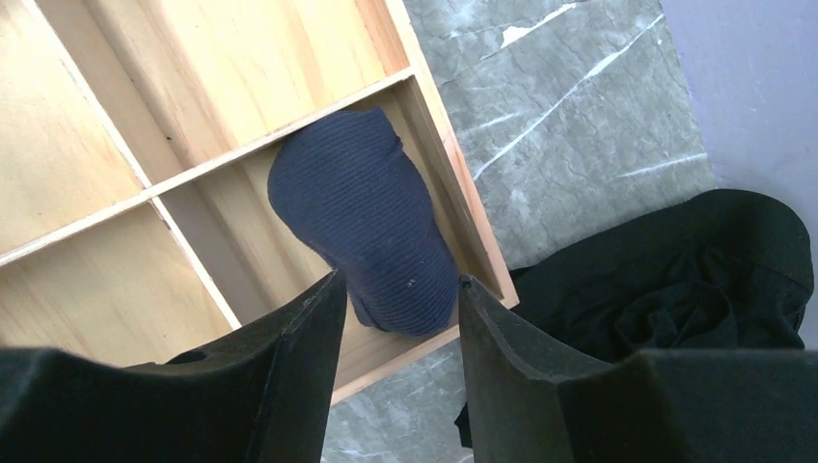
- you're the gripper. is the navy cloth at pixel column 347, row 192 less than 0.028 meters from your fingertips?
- no
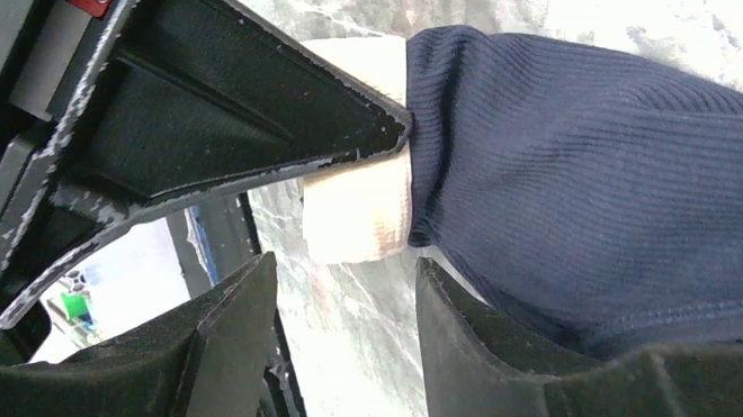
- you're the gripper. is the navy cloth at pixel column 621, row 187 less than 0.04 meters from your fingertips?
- no
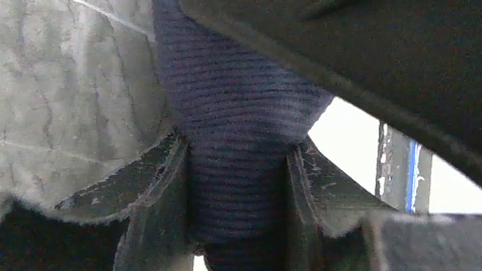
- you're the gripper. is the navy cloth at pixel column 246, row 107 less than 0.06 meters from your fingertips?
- yes
